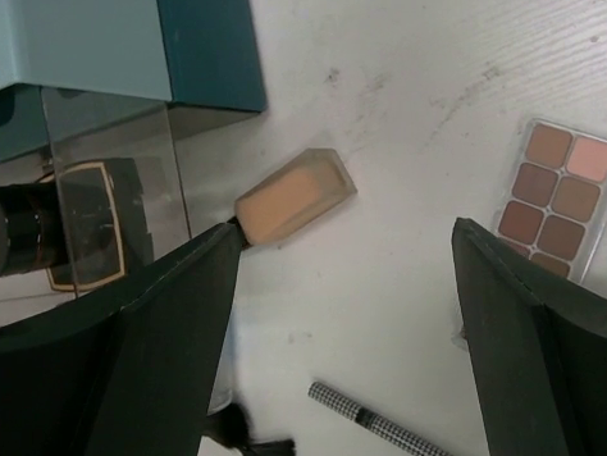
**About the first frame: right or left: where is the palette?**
right

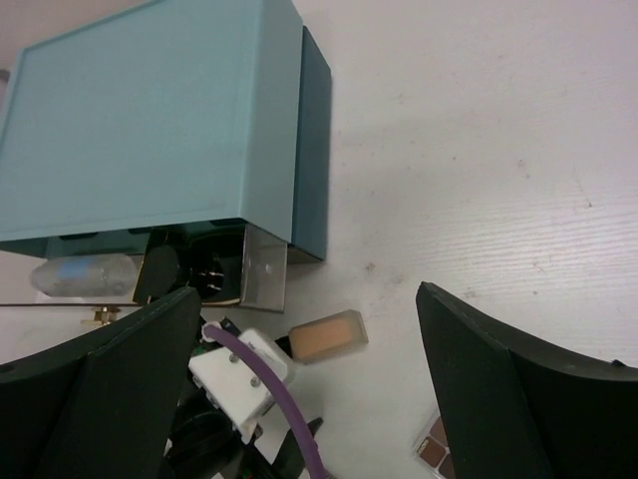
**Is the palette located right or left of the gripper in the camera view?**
right

